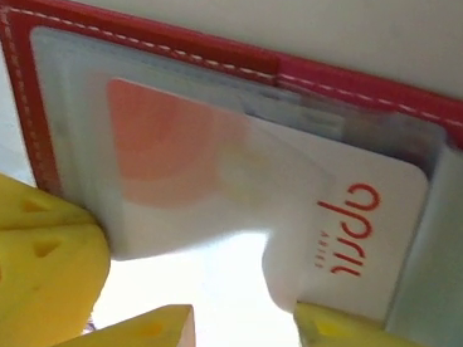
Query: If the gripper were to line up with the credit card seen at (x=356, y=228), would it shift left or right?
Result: Right.
